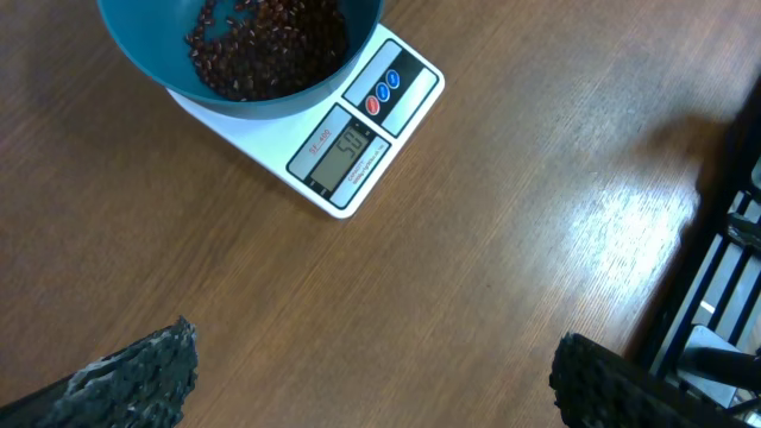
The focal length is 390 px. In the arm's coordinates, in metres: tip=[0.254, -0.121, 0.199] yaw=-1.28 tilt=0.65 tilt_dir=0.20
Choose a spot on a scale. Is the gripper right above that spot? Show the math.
Scale: pixel (328, 148)
Going straight down, the gripper lands at: (361, 308)
Offset right in the picture ~ -0.028 m
Offset up in the picture ~ 0.123 m
Picture right, in the arm's axes = (cos(yaw), sin(yaw)) = (cos(-1.28), sin(-1.28)) = (0.287, -0.958)
Picture up, in the arm's axes = (-sin(yaw), cos(yaw)) = (0.958, 0.287)
Move = offset right * picture right + offset up * picture up = -0.028 * (0.287, -0.958) + 0.123 * (0.958, 0.287) = (0.110, 0.062) m
New position = tip + move = (0.254, -0.121) + (0.110, 0.062) = (0.364, -0.059) m
Length of the move = sqrt(0.110**2 + 0.062**2) = 0.126 m
Lined up (within 0.02 m)? 0.126 >= 0.02, so no
